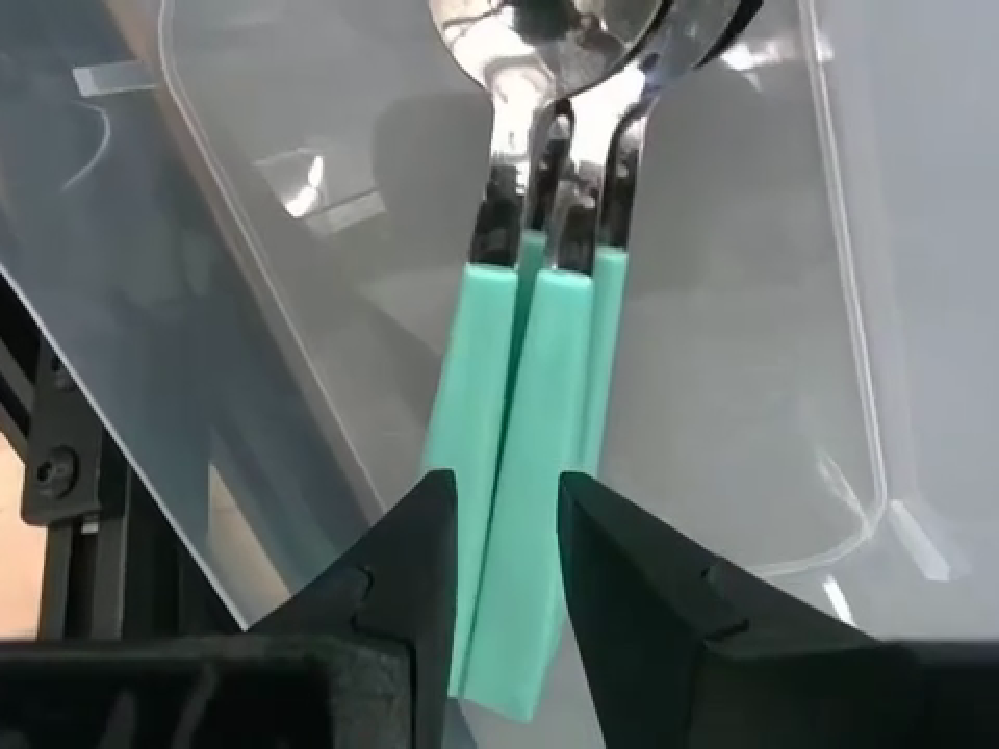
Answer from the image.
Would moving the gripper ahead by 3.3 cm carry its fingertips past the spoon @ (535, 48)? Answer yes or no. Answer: yes
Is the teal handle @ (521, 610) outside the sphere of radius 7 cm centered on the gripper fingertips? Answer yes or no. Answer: no
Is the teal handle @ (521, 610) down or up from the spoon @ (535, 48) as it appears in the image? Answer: down
